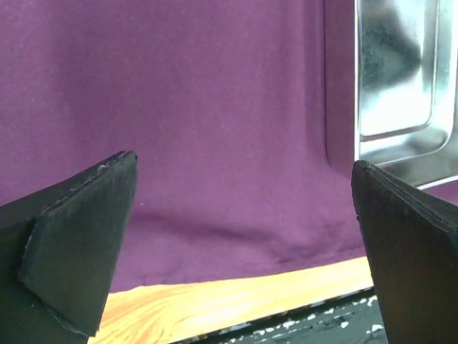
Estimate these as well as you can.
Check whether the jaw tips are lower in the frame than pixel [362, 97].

yes

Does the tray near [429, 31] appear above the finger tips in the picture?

yes

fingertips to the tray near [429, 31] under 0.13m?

no

